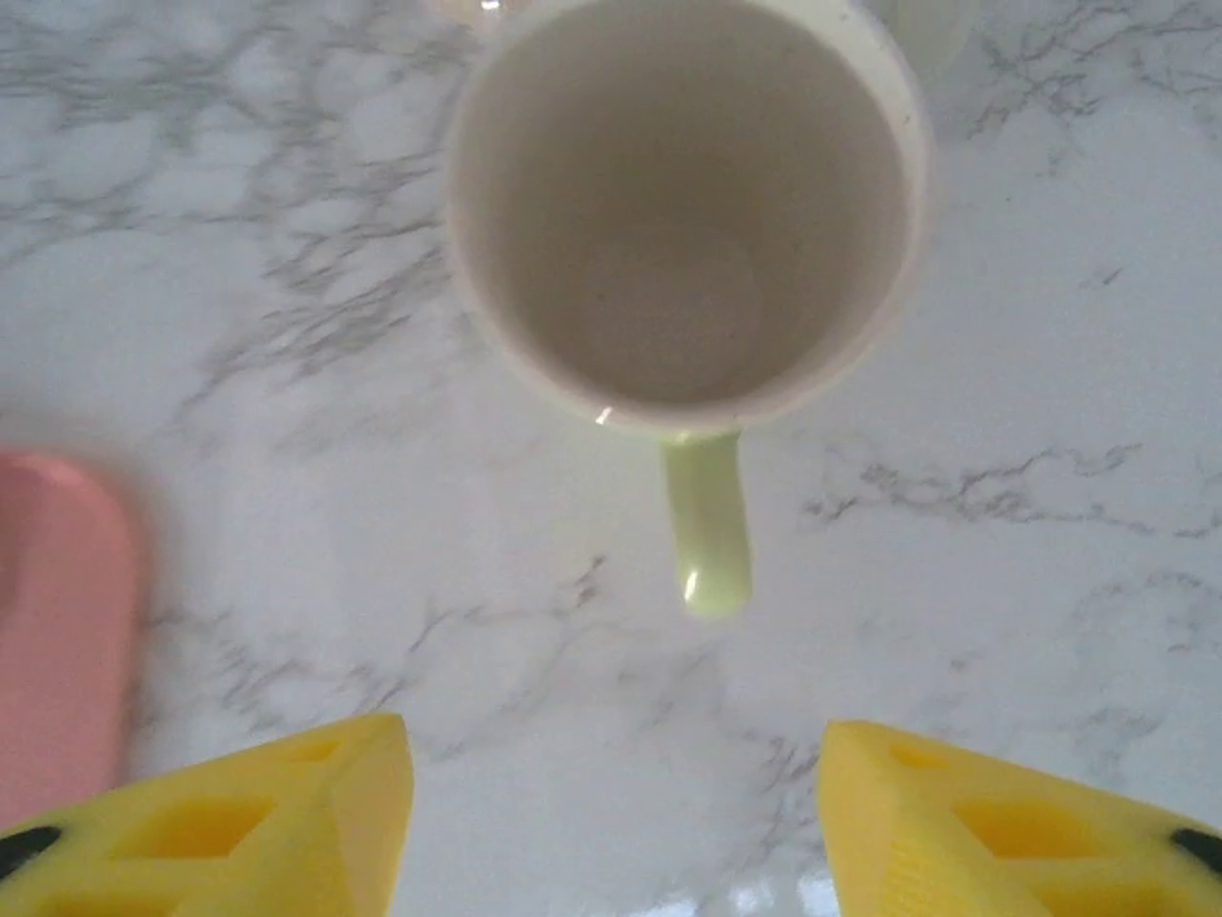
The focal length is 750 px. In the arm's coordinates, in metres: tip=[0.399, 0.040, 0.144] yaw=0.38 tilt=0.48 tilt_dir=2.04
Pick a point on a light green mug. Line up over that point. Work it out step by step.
Light green mug: at (718, 277)
Going straight down, the gripper lands at: (638, 604)
Offset right in the image: about 0.024 m
Offset up in the image: about 0.097 m
Image right, in the arm's axes = (cos(yaw), sin(yaw)) = (cos(0.38), sin(0.38)) = (0.929, 0.371)
Image up, in the arm's axes = (-sin(yaw), cos(yaw)) = (-0.371, 0.929)
Move = offset right * image right + offset up * image up = 0.024 * (0.929, 0.371) + 0.097 * (-0.371, 0.929) = (-0.014, 0.099) m
Target = tip + move = (0.399, 0.040) + (-0.014, 0.099) = (0.385, 0.139) m
Length of the move = sqrt((-0.014)^2 + 0.099^2) = 0.100 m
Already lined up (within 0.02 m)? 0.100 >= 0.02, so no
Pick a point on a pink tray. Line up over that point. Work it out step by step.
Pink tray: at (69, 539)
Going straight down, the gripper lands at: (638, 604)
Offset right in the image: about -0.177 m
Offset up in the image: about 0.020 m
Image right, in the arm's axes = (cos(yaw), sin(yaw)) = (cos(0.38), sin(0.38)) = (0.929, 0.371)
Image up, in the arm's axes = (-sin(yaw), cos(yaw)) = (-0.371, 0.929)
Move = offset right * image right + offset up * image up = -0.177 * (0.929, 0.371) + 0.020 * (-0.371, 0.929) = (-0.172, -0.047) m
Target = tip + move = (0.399, 0.040) + (-0.172, -0.047) = (0.227, -0.007) m
Length of the move = sqrt((-0.172)^2 + (-0.047)^2) = 0.178 m
Already lined up (within 0.02 m)? 0.178 >= 0.02, so no
